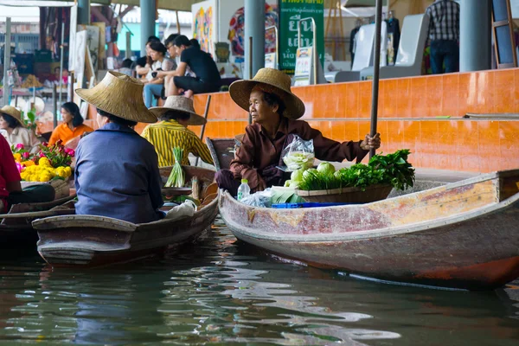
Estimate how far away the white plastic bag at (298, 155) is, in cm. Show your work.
Edges: (293, 134), (293, 171)
Actual size ≈ 26.9 cm
Size in the image = 171 - 134 = 37 px
Focal length ≈ 1380 px
Distance = focal length · actual size / size in the image = 1380 · 26.9 / 37 = 1003.3 cm
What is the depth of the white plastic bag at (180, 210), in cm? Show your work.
Edges: (165, 218), (193, 202)
Actual size ≈ 24.1 cm
Size in the image = √((193 - 165)² + (218 - 202)²) = 32 px
Distance = focal length · actual size / size in the image = 1380 · 24.1 / 32 = 1039.3 cm
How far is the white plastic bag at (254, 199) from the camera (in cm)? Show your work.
Edges: (239, 200), (272, 200)
Actual size ≈ 23.6 cm
Size in the image = 272 - 239 = 33 px
Distance = focal length · actual size / size in the image = 1380 · 23.6 / 33 = 986.9 cm
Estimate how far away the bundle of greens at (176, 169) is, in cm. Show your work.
Edges: (179, 146), (170, 187)
Actual size ≈ 38.1 cm
Size in the image = √((179 - 170)² + (187 - 146)²) = 42 px
Distance = focal length · actual size / size in the image = 1380 · 38.1 / 42 = 1251.9 cm
